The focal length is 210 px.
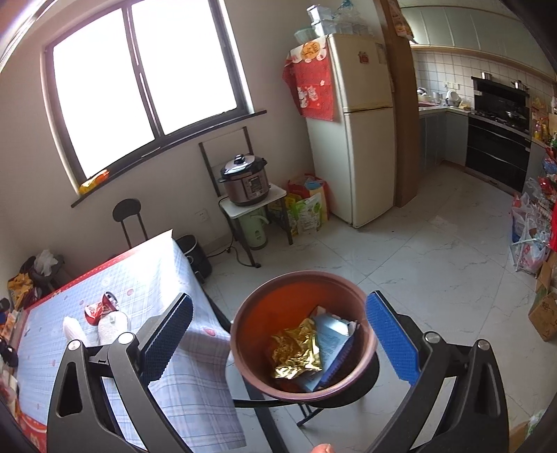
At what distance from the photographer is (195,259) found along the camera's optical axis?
4.549ft

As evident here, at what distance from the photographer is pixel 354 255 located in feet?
4.458

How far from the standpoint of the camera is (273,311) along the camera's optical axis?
1.440 feet

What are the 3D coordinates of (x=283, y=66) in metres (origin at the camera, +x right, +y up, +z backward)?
(0.048, 1.252, -1.265)

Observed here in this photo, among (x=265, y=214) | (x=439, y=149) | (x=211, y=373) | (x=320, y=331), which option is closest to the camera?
(x=211, y=373)

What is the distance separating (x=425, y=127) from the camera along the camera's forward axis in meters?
1.589

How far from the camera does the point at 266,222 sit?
5.184 feet

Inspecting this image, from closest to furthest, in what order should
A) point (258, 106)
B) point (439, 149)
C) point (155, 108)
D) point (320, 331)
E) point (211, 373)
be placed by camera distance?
point (211, 373) → point (320, 331) → point (155, 108) → point (258, 106) → point (439, 149)

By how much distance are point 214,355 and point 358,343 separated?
0.262 meters

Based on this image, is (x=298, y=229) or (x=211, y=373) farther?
(x=298, y=229)

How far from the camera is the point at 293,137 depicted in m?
1.609

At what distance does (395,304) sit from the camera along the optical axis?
1.001 m

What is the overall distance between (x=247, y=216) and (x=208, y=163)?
46.9 centimetres

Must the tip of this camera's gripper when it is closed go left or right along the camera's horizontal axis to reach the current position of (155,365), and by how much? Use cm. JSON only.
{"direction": "left", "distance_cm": 5.2}

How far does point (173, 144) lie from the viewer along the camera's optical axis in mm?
1214

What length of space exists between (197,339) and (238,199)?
104.3 centimetres

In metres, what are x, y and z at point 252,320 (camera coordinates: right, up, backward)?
(-0.049, -0.177, -0.404)

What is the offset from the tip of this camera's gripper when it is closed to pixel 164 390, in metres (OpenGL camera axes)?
(-0.165, -0.194, -0.086)

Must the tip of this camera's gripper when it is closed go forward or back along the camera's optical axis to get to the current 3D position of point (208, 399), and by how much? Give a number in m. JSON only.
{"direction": "forward", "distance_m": 0.105}

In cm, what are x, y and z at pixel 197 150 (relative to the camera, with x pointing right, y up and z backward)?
(-54.9, 55.8, -132.9)

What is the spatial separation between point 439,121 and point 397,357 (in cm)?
290.8

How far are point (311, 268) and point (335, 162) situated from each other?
73.9 cm

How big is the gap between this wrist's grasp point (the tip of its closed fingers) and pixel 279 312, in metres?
0.347

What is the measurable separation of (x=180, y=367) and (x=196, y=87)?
1.663 meters

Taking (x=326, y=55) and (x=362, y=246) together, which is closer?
(x=326, y=55)

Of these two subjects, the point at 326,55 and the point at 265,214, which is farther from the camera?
the point at 265,214

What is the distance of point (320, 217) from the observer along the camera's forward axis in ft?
5.394
